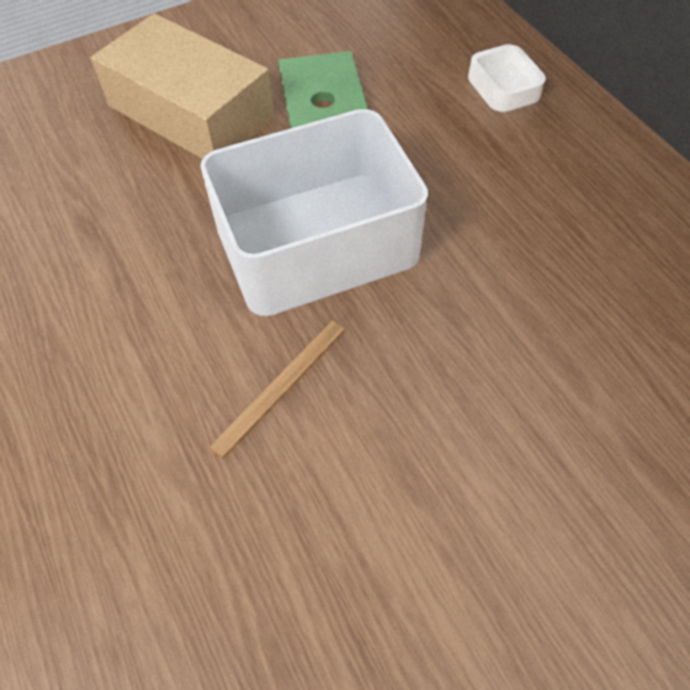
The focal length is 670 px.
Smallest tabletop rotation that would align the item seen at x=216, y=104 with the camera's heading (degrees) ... 52
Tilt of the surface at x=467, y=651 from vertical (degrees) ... 90
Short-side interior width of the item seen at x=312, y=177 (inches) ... 5.1
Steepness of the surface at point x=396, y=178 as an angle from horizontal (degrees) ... 90
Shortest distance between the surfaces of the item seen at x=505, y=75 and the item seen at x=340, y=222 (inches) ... 7.0
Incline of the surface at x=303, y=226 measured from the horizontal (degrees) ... 0
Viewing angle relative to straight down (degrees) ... 31
